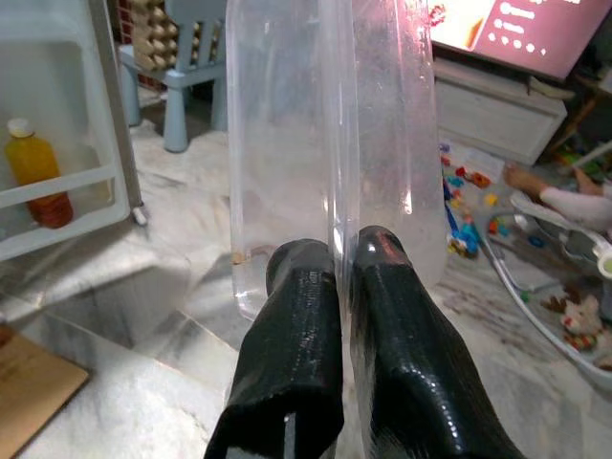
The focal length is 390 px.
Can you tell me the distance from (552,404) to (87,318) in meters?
1.093

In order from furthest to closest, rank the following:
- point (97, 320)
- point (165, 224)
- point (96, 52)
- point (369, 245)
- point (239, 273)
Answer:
point (165, 224) > point (97, 320) > point (96, 52) > point (239, 273) > point (369, 245)

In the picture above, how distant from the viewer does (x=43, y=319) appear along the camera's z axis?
865mm

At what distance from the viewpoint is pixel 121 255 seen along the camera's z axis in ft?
3.342

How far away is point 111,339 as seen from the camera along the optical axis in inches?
33.62

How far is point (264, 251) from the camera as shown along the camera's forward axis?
0.417 feet

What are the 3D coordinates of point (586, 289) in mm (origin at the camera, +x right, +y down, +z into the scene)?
(821, 189, 1132)

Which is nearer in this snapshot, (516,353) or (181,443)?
(181,443)

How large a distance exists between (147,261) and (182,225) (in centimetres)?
16.1

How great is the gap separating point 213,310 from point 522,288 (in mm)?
913

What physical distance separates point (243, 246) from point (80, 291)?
95.8 centimetres

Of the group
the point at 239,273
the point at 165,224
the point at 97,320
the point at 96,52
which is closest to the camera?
the point at 239,273

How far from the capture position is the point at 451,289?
3.705 ft

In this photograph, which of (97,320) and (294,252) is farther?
(97,320)

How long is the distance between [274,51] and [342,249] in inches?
3.10

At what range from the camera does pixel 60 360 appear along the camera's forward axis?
80.1 cm

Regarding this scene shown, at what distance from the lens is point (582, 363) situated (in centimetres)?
96.5

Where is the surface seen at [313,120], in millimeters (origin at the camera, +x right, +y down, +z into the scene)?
(2, -32, 119)

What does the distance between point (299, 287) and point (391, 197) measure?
0.060 m

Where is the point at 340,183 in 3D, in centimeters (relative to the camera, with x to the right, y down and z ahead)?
(0.9, -1.0, 9.4)

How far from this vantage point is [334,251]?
87mm

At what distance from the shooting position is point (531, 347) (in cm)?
102.0

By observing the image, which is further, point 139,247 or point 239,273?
point 139,247
